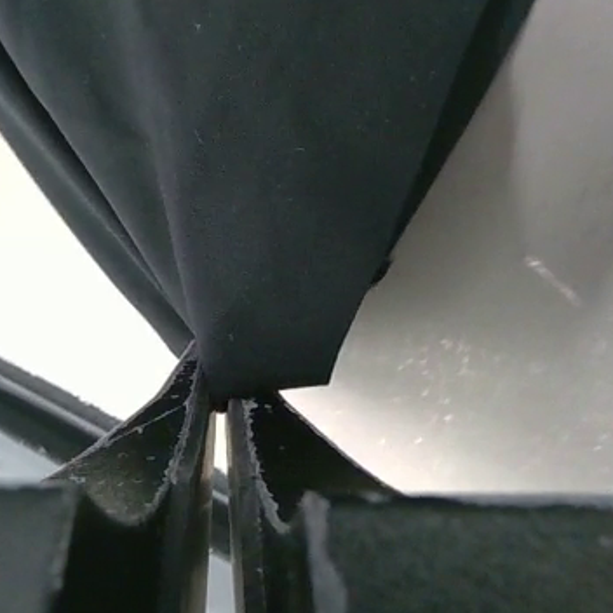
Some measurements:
Give the along-axis distance from the fingertip plane to the dark fabric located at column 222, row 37. [metres]
0.019 m
What left-right shift would put the TCP in line with the dark fabric? [metres]
0.001 m to the right
